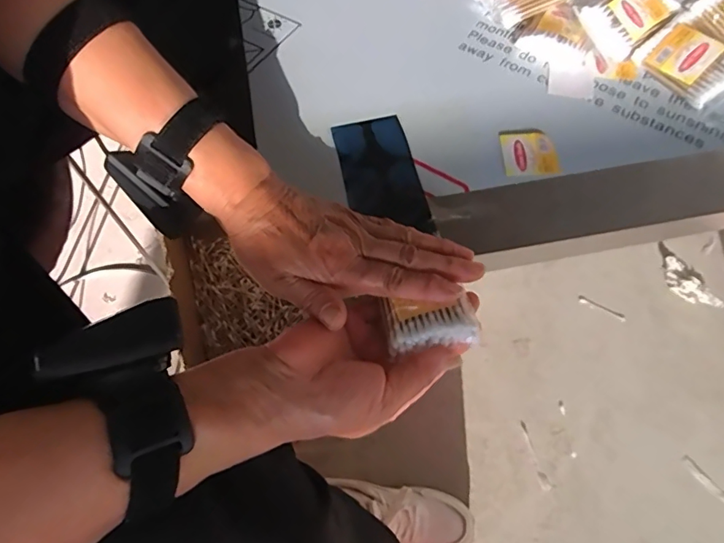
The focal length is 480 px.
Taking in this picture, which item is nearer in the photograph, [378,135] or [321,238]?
[321,238]

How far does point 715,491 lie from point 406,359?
2.254 ft

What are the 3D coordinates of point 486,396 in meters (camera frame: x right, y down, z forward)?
(0.193, 0.195, 0.768)

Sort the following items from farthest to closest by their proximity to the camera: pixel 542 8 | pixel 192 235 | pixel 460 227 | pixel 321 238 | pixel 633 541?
pixel 192 235, pixel 633 541, pixel 542 8, pixel 460 227, pixel 321 238

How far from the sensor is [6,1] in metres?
0.254

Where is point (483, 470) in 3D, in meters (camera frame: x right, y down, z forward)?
(0.176, 0.291, 0.721)

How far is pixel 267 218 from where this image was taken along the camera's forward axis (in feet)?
1.010

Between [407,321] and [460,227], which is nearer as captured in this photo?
[407,321]

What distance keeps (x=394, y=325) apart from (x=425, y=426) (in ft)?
1.649

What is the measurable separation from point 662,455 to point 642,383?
0.105 meters

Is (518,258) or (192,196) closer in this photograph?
(192,196)

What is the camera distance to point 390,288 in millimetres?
307

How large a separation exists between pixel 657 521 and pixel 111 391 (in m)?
0.753

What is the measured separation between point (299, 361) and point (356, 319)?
59 millimetres

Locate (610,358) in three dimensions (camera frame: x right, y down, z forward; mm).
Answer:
(399, 139, 801)

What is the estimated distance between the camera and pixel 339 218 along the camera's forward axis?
0.325 metres

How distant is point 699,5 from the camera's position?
0.422 metres

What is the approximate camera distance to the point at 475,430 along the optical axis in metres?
0.746

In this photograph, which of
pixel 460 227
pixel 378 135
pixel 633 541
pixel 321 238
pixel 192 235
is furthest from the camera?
pixel 192 235

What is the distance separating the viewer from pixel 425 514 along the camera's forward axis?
636mm

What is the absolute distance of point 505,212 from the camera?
0.374 meters

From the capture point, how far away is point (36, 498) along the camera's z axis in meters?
0.192

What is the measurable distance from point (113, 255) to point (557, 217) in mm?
774
